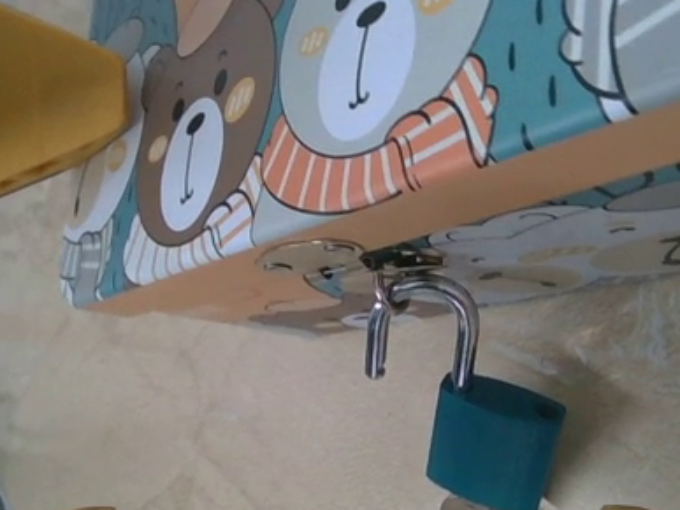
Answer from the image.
Operator: Based on this photo, what's the distance between the padlock at column 499, row 444 and the point at column 271, row 243? In cm, please. Round it. Leave out the unit.
Robot: 6
Operator: Estimate depth: the padlock at column 499, row 444. In cm, please. Round it. Leave out the unit.
Robot: 13
Operator: Quick one: depth of the point at column 369, row 287? In cm, please. Round it. Leave out the unit.
Robot: 13
Operator: Which lies at a shorter distance from the camera: the point at column 503, row 347 or the point at column 271, row 243?
Robot: point at column 271, row 243
Operator: Depth reading at the hasp at column 354, row 261? In cm, please. Round it. Leave out the unit.
Robot: 11
Operator: How much farther into the scene does the point at column 450, row 352 lie than the point at column 636, row 13? In cm, please. Round it. Leave out the unit.
Robot: 10
